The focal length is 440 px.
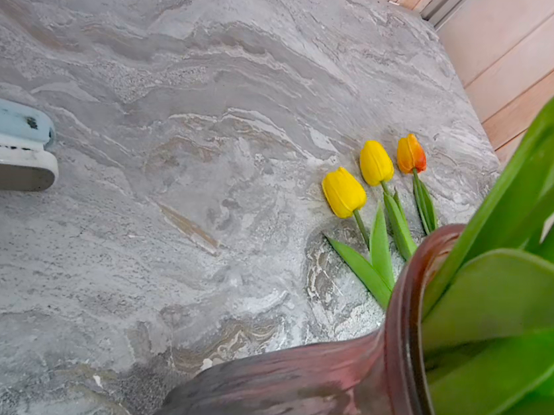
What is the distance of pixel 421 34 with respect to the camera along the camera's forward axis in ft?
2.381

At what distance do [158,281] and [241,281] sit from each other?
59mm

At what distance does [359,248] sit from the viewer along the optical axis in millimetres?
424

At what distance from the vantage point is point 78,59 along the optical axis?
360mm

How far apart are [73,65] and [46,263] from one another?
13.9 cm

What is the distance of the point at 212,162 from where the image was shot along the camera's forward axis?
1.246 feet

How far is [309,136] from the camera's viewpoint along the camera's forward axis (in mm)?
459

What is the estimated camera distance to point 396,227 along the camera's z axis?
45.2 cm

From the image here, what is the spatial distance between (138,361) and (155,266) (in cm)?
5.9

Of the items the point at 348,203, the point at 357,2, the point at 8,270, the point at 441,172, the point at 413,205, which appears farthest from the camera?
the point at 357,2

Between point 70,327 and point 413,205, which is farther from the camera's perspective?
point 413,205

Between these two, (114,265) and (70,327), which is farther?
(114,265)

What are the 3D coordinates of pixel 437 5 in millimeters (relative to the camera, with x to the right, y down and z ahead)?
(279, -326, 763)

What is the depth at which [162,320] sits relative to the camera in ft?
0.989

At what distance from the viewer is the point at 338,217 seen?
1.404 ft

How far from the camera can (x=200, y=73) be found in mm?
416

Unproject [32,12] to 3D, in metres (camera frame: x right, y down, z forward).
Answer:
(-0.155, -0.119, 0.359)

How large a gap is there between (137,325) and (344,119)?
12.12 inches

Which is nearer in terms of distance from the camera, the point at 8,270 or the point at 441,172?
the point at 8,270

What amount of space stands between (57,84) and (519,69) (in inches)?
26.20

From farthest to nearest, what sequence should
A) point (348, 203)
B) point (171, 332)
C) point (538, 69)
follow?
point (538, 69)
point (348, 203)
point (171, 332)

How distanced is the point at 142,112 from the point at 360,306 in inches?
8.86

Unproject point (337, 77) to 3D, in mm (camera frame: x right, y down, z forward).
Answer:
(74, -140, 533)
